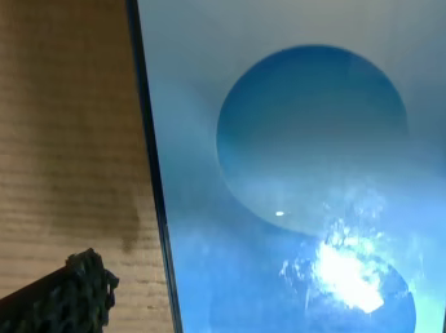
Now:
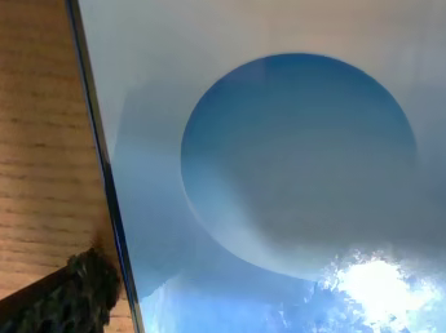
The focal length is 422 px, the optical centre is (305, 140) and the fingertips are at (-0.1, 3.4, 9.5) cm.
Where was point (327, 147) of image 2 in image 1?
[337, 122]
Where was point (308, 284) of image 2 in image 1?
[319, 240]
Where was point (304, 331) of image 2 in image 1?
[314, 282]
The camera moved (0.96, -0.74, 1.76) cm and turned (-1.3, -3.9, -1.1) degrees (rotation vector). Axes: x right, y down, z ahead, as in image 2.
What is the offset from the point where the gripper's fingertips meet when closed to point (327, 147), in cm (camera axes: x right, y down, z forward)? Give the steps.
In image 1: (337, 122)
Lens distortion: small
Without the rotation = (337, 122) rotated by (1.3, 3.9, 1.1) degrees = (367, 113)
Shift in x = 367 - 327 = 40 px
Pixels from centre = 367 - 305 = 62 px
Depth = (focal length · move right - pixels from centre · move ahead) / shift = (422 · 0.96 - 62 · 1.76) / 40 = (405.12 - 109.12) / 40 = 296 / 40 = 7.4 cm
Right of the camera = (x - centre x) · depth / focal length = (327 - 305) · 7.4 / 422 = 0.4 cm
Down from the camera = (y - centre y) · depth / focal length = (147 - 140) · 7.4 / 422 = 0.1 cm
From the fingertips = (right, down, depth) - fingertips = (0.4, 0.1, 7.4) - (-0.1, 3.4, 9.5) = (0.5, -3.3, -2.1) cm
Between the fingers? no
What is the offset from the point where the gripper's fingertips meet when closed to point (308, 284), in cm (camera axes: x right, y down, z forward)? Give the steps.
In image 1: (319, 240)
Lens distortion: small
Without the rotation = (319, 240) rotated by (1.3, 3.9, 1.1) degrees = (346, 231)
Shift in y = 231 - 284 = -53 px
Pixels from centre = 231 - 140 = 91 px
Depth = (focal length · move down - pixels from centre · move ahead) / shift = (422 · (-0.74) - 91 · 1.76) / (-53) = (-312.28 - 160.16) / (-53) = -472.44 / (-53) = 8.9 cm
Right of the camera = (x - centre x) · depth / focal length = (308 - 305) · 8.9 / 422 = 0.1 cm
Down from the camera = (y - centre y) · depth / focal length = (284 - 140) · 8.9 / 422 = 3.0 cm
From the fingertips = (right, down, depth) - fingertips = (0.1, 3.0, 8.9) - (-0.1, 3.4, 9.5) = (0.2, -0.4, -0.6) cm
Between the fingers? yes
